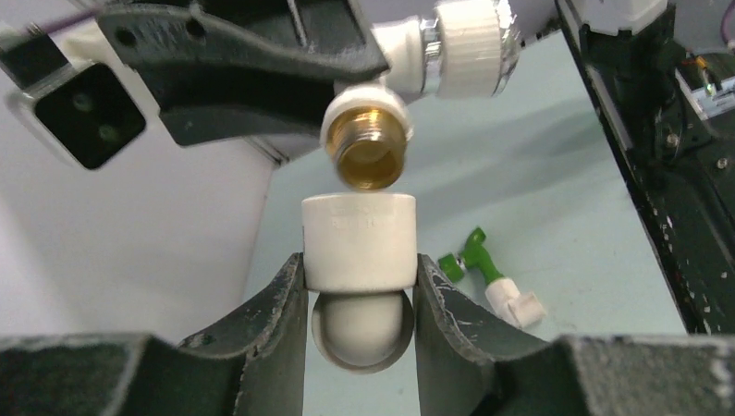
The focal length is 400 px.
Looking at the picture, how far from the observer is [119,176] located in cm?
71.5

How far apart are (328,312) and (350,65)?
0.257 ft

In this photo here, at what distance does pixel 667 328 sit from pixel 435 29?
0.404 metres

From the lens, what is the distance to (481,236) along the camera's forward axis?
0.546 meters

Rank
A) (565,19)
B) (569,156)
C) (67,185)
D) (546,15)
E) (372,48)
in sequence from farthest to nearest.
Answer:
(546,15) → (565,19) → (67,185) → (569,156) → (372,48)

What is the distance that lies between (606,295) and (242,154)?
2.734 ft

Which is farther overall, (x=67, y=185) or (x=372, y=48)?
(x=67, y=185)

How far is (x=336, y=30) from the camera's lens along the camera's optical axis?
0.476ft

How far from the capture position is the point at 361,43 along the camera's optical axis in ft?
0.448

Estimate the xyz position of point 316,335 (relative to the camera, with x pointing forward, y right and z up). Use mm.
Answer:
(125, -16, -40)

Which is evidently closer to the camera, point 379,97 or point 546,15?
point 379,97

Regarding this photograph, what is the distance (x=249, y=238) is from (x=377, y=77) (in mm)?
838

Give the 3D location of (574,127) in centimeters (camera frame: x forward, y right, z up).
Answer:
(56.8, 29.9, 11.7)

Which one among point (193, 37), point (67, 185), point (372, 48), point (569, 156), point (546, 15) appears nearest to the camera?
point (372, 48)

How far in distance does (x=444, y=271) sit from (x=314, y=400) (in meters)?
0.276

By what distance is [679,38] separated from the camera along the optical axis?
1.759 ft

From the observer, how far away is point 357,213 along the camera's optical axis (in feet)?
0.386

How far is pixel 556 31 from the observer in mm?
694

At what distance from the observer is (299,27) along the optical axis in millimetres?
149

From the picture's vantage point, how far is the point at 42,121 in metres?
0.178

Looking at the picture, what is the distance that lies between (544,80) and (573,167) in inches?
7.50

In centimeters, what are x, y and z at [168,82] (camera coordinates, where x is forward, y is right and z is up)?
(18.8, -9.3, 5.9)

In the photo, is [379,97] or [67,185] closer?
[379,97]
